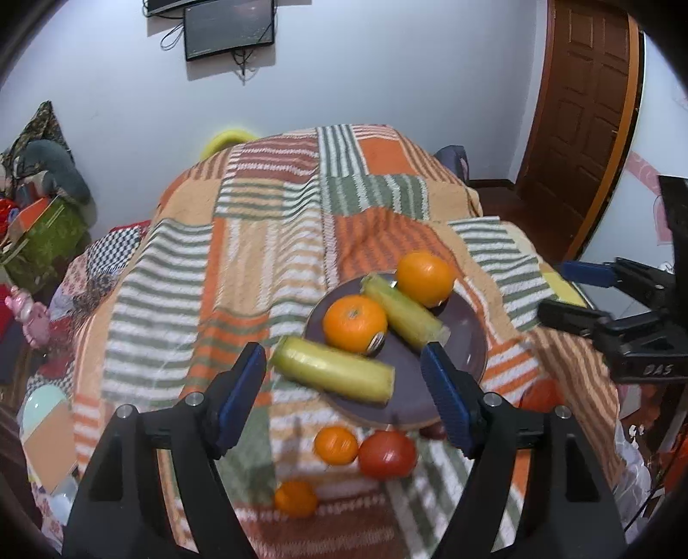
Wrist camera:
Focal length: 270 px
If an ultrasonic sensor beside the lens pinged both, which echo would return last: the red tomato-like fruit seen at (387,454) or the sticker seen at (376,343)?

The sticker.

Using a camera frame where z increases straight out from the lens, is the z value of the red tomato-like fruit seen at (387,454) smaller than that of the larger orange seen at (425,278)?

Yes.

